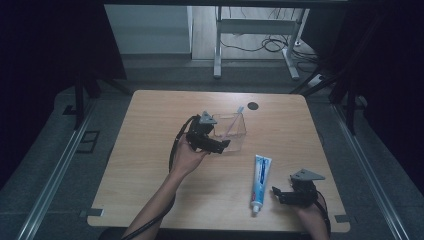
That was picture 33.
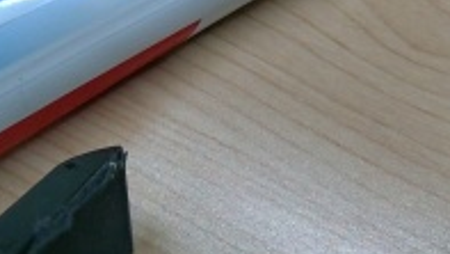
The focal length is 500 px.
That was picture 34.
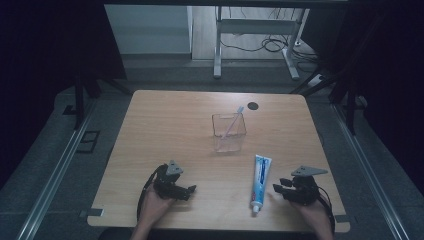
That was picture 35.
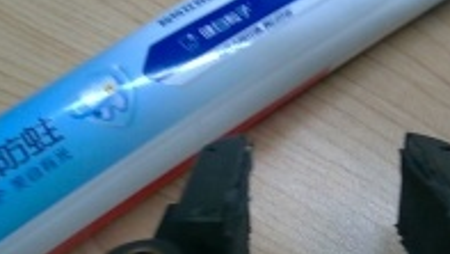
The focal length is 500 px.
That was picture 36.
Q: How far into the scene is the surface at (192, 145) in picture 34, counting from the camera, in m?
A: 0.118 meters
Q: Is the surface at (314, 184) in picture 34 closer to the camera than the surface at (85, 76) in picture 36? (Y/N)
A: Y
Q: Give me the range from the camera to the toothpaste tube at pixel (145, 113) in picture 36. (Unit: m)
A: 0.126 meters
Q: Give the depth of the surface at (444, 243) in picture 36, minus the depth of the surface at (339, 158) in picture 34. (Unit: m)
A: -0.036 meters
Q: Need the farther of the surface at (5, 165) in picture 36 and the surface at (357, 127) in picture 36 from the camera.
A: the surface at (357, 127) in picture 36
